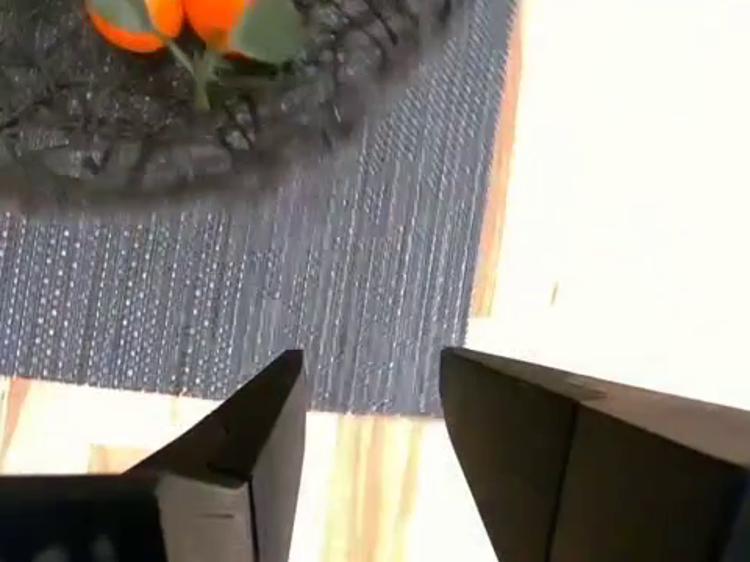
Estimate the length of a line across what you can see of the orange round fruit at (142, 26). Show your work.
Real size ≈ 4.5 cm
Edge pixels: (94, 26), (182, 26)
Size in the image = 182 − 94 = 88 px
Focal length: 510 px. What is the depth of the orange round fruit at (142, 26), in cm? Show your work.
Depth = focal length × real size / size in the image = 510 × 4.5 / 88 = 26.1 cm
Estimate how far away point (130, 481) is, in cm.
3.9
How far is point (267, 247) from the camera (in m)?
0.28
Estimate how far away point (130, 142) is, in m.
0.27
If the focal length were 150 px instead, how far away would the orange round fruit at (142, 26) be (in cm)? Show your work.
Depth = focal length × real size / size in the image = 150 × 4.5 / 88 = 7.7 cm
